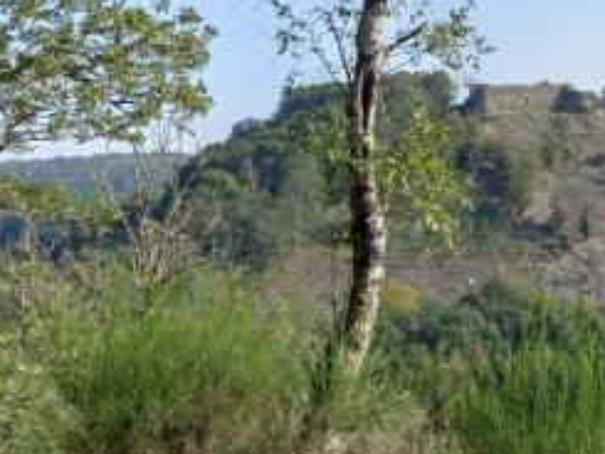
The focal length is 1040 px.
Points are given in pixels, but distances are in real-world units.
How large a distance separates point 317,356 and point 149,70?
5.23 m

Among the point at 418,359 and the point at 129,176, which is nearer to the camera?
the point at 418,359

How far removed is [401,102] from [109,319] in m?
2.55

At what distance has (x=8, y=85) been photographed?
985 centimetres

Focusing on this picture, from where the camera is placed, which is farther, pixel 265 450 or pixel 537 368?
pixel 265 450

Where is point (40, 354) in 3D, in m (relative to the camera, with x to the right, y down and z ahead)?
(-1.31, 0.64, 5.95)

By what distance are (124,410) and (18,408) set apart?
10.4ft

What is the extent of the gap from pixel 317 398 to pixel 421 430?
2.76ft

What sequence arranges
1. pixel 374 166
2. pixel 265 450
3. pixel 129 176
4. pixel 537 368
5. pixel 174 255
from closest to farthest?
1. pixel 537 368
2. pixel 265 450
3. pixel 374 166
4. pixel 174 255
5. pixel 129 176

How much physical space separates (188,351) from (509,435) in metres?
2.14

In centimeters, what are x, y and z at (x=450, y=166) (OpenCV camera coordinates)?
(91, -37, 638)

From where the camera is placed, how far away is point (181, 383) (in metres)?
5.04

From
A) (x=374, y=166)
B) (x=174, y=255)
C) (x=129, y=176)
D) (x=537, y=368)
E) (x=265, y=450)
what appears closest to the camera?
(x=537, y=368)

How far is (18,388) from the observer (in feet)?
27.4

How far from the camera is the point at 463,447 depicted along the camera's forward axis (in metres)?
3.69

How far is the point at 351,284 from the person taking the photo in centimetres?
622

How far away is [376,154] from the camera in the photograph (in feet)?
20.7

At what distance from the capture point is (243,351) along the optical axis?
5.16 metres

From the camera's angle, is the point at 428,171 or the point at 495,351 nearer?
the point at 495,351

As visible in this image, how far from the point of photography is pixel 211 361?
509cm

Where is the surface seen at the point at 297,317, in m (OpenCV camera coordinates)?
(0.00, 0.49, 5.93)

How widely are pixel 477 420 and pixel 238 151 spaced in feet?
136

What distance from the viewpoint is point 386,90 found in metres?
6.89
